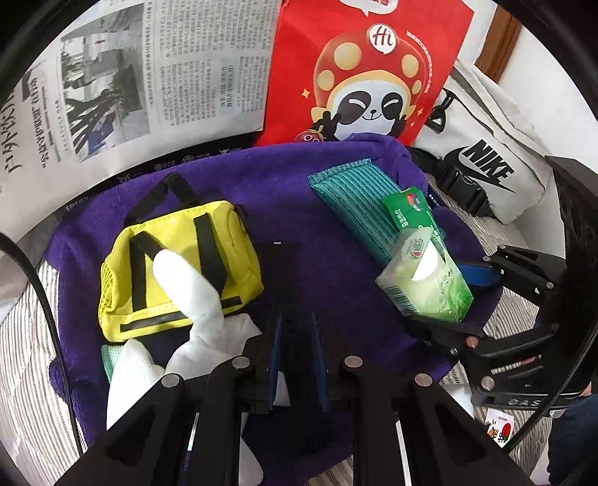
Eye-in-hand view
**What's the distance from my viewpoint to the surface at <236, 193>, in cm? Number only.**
17.3

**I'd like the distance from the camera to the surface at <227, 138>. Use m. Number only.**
0.166

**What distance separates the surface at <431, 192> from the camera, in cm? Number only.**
20.1

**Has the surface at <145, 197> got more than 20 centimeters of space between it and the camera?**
No.

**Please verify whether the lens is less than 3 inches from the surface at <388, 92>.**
No.

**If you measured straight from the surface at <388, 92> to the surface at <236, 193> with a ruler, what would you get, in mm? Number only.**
187

